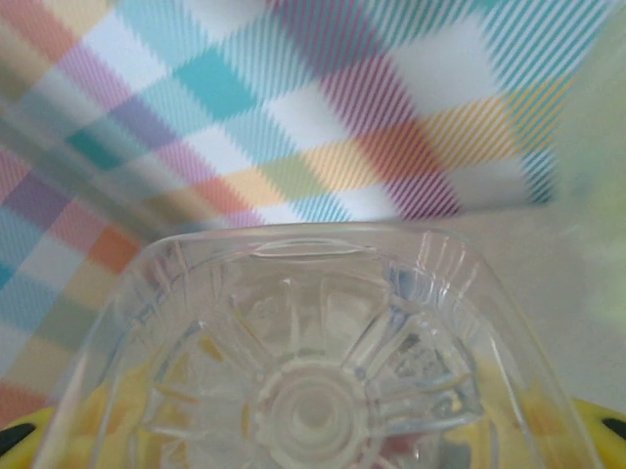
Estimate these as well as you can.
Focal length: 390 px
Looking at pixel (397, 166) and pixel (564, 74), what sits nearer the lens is pixel (564, 74).
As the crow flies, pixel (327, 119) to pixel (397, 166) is 11.2 cm.
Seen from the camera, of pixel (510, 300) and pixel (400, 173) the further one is pixel (400, 173).
